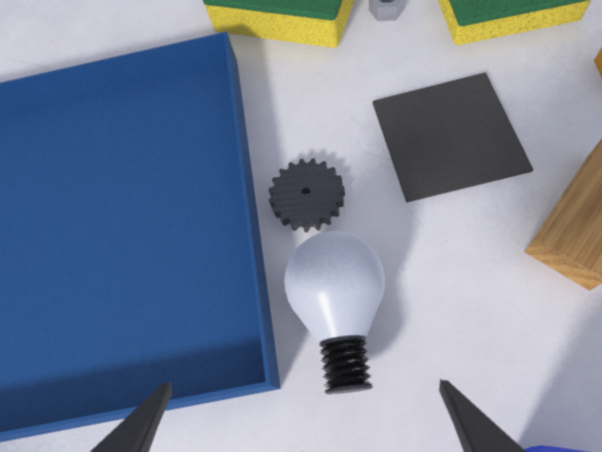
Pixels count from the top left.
Prompt: At what distance from the camera does the tile @ <450, 137> appear? Round it.
Response: About 31 cm

Prompt: From where the camera stands, is the tray @ <85, 248> or the block @ <597, 215> closer?
Response: The block

Prompt: The bulb @ <337, 302> is how far from the camera? Round it.
Response: About 23 cm

Prompt: what is distance of the nut @ <387, 9> to the camera
Round it.
Response: About 35 cm

Prompt: Of point <594, 228> and point <89, 299>, which one is farther from the camera?
Response: Point <89, 299>

